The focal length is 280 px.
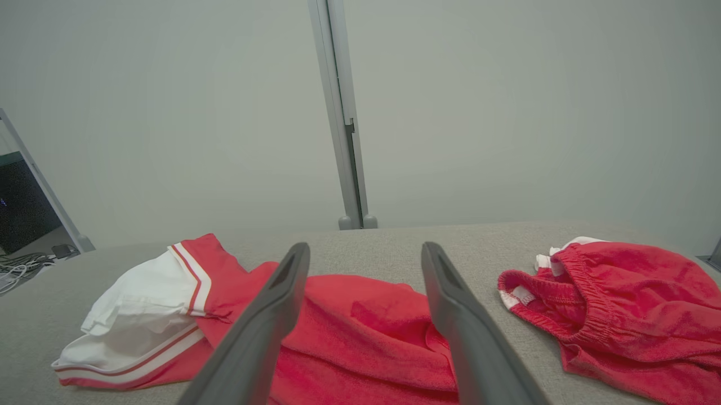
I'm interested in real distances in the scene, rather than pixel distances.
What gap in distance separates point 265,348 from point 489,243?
14.71 inches

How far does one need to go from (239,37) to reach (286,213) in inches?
17.91

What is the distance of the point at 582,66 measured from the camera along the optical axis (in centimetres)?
56.8

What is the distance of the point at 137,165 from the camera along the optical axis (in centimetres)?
82.4

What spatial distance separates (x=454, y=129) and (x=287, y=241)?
47.8 cm

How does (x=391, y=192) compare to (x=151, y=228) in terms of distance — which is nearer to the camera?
(x=391, y=192)

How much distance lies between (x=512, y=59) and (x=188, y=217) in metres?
0.989

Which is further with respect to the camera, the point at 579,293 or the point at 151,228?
the point at 151,228

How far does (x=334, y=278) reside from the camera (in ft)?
0.739

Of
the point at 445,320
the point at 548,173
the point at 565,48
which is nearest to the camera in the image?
the point at 445,320

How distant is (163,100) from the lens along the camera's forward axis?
28.58 inches

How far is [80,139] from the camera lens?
80.6cm

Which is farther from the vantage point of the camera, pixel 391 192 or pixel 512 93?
pixel 391 192

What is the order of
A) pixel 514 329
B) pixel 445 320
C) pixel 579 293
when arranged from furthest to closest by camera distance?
pixel 514 329, pixel 579 293, pixel 445 320

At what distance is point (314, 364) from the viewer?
0.204m

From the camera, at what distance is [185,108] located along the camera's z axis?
72.9cm

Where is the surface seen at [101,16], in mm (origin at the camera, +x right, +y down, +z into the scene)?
(-631, -510, 643)

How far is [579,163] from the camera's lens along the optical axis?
0.658m

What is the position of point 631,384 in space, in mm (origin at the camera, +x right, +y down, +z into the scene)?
(194, 115, 186)

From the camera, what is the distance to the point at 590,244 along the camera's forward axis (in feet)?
0.865

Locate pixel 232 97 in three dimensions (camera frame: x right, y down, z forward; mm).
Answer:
(-321, -322, 702)

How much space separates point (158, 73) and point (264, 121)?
0.293m

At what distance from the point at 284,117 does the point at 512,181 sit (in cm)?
60.5
